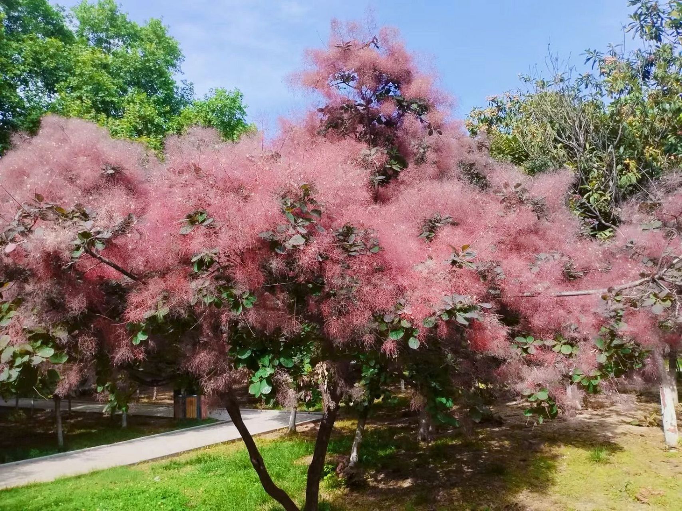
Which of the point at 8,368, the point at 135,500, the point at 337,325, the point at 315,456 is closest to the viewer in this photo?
the point at 8,368

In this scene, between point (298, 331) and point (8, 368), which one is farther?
point (298, 331)

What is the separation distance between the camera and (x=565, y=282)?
3891 millimetres

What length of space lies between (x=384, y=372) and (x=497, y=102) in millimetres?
8983

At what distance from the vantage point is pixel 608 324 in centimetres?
325

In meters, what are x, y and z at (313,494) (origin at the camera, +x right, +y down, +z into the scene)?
(-0.25, 2.22, 4.69)

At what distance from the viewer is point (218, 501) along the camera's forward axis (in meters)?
6.12

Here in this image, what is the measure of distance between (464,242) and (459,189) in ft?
2.39

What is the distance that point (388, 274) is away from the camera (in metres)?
2.99

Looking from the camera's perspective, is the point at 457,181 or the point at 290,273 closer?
the point at 290,273

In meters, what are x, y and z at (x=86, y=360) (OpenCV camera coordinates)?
(-1.59, 0.65, 3.15)

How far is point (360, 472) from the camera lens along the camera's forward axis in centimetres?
722

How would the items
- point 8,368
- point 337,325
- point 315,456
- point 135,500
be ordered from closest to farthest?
1. point 8,368
2. point 337,325
3. point 315,456
4. point 135,500

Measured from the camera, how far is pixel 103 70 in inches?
510

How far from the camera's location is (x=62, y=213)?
254 centimetres

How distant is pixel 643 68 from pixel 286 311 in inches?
332

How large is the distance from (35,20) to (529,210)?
14.7 metres

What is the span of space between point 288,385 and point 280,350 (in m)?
0.66

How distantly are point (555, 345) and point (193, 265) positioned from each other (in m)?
2.43

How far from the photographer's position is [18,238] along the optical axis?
250cm

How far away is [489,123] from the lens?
11.1m

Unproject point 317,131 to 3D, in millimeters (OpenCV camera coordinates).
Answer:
(-217, -1142, 4645)

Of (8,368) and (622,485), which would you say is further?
(622,485)
